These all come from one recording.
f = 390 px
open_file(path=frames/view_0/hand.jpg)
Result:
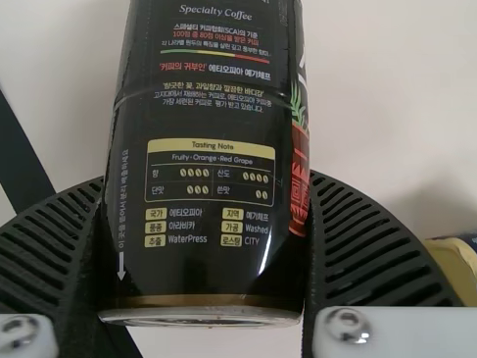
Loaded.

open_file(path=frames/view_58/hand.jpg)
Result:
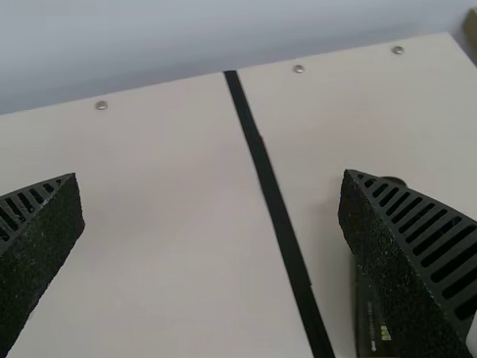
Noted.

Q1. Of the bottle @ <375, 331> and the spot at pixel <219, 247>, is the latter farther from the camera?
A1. yes

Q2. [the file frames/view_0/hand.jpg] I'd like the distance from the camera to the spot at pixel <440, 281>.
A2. 0.077 meters

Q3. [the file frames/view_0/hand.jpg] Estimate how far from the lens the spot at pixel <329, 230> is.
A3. 0.095 meters

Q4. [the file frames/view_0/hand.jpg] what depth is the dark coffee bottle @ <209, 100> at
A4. 0.094 meters

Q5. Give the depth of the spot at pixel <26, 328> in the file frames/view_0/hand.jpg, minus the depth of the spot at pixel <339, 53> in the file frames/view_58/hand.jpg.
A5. -0.466 meters

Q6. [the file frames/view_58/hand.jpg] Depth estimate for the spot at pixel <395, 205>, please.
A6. 0.095 meters

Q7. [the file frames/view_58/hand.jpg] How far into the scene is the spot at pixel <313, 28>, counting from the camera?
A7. 0.565 meters

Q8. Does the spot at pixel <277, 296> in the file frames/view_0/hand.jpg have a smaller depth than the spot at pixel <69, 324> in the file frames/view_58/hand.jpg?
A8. yes

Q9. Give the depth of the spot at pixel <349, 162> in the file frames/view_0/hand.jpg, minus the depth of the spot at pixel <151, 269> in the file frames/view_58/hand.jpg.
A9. -0.174 meters

